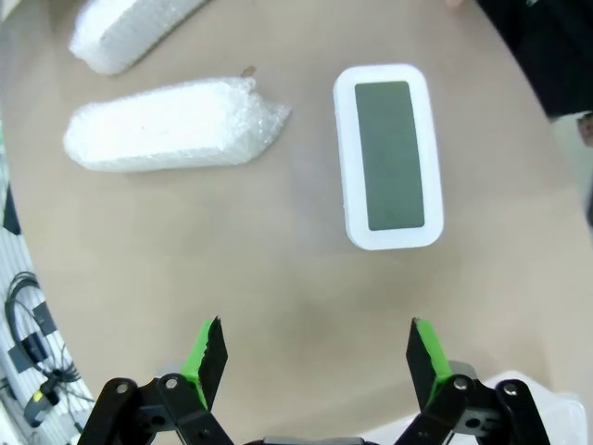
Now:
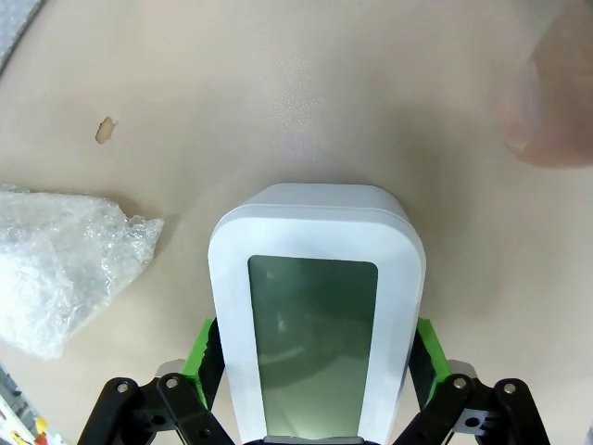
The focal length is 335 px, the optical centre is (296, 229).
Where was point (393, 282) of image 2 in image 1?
[411, 78]
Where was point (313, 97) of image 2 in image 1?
[361, 53]
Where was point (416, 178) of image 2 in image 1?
hidden
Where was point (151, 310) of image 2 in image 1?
[266, 180]
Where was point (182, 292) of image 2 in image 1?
[292, 160]
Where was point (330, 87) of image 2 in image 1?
[367, 48]
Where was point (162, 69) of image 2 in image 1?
[285, 44]
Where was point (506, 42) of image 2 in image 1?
[438, 24]
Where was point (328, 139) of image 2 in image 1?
hidden
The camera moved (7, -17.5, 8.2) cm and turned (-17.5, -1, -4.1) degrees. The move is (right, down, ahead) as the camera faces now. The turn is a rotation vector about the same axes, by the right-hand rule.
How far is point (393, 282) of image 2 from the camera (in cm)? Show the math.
Match in image 1: (411, 78)
Lens distortion: too large to triangulate
Depth ≈ 8.8 cm
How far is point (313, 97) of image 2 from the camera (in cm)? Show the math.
Match in image 1: (361, 53)
Lens distortion: too large to triangulate
Depth ≈ 12.5 cm
